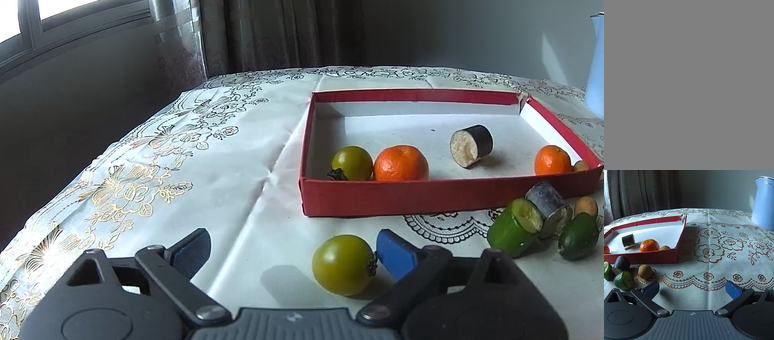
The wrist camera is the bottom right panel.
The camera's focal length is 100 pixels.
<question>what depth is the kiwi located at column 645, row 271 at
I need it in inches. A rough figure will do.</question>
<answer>about 6 inches</answer>
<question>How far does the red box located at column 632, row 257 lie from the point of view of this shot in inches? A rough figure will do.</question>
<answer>about 7 inches</answer>
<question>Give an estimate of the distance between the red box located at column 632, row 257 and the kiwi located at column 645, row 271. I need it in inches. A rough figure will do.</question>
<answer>about 2 inches</answer>
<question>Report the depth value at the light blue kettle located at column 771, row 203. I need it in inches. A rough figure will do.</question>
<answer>about 10 inches</answer>
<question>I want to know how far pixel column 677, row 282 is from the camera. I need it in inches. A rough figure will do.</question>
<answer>about 6 inches</answer>
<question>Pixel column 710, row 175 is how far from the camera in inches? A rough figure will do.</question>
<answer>about 32 inches</answer>
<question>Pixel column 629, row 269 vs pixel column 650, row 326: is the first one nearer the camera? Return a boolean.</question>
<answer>false</answer>
